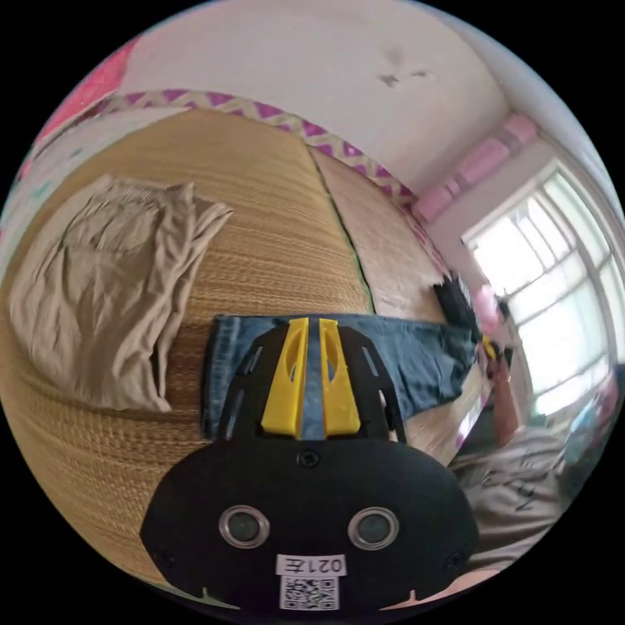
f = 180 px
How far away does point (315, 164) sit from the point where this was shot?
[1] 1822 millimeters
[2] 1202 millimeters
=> [2]
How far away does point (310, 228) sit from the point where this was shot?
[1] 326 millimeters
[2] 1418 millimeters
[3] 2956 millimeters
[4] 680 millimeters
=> [4]
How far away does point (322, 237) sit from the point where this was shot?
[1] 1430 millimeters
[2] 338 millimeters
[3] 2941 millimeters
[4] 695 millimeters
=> [4]
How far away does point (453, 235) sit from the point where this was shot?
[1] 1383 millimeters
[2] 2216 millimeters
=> [2]
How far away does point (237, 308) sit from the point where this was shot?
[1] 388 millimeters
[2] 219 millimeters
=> [1]
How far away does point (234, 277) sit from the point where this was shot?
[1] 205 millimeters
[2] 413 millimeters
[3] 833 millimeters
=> [2]
